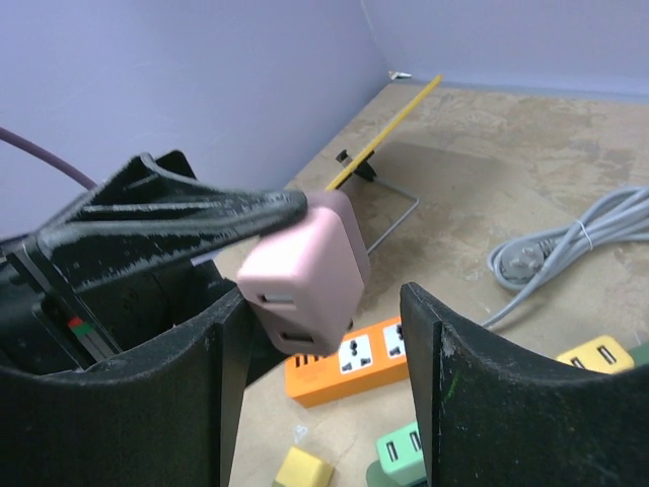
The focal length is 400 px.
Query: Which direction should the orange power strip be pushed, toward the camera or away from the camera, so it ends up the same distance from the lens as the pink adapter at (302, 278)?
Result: toward the camera
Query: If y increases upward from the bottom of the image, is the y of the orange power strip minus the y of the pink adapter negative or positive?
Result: negative
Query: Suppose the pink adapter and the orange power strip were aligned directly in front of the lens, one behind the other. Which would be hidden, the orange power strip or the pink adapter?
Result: the orange power strip
